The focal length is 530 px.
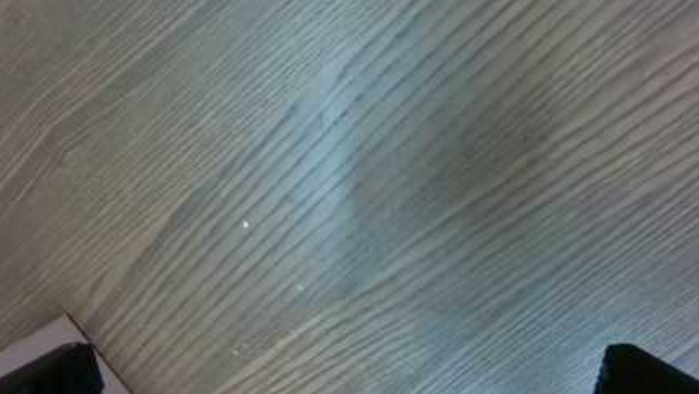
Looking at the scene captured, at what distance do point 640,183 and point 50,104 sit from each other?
40.3 centimetres

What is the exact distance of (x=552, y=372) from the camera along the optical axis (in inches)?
14.10

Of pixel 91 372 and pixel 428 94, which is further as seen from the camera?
pixel 428 94

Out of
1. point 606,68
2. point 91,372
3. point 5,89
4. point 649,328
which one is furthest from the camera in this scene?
point 5,89

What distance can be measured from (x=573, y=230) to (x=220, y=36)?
0.871 ft

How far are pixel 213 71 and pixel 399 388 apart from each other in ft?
0.833

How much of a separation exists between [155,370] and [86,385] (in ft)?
1.076

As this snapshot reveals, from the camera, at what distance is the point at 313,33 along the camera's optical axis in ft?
1.115

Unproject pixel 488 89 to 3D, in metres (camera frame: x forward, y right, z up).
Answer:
(0.334, 0.088, 0.069)

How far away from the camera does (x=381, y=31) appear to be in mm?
335

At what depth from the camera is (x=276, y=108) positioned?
350 millimetres

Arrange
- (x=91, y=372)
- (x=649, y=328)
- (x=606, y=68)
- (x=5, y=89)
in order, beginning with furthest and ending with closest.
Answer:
(x=5, y=89) > (x=649, y=328) > (x=606, y=68) > (x=91, y=372)

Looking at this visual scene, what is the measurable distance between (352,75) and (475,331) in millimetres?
191

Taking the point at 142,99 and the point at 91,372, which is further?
the point at 142,99

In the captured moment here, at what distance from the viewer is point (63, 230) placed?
38.1cm

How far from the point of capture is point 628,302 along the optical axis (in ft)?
1.132

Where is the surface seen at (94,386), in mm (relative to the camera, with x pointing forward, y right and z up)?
(97, -47, -35)

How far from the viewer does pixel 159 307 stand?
38.3 centimetres

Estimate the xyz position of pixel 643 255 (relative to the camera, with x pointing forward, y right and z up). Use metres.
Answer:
(0.340, 0.189, -0.038)

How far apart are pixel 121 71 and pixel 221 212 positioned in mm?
120

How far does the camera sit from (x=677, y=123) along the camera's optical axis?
1.066 ft

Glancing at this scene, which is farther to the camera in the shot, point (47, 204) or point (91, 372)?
point (47, 204)

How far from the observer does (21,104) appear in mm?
370
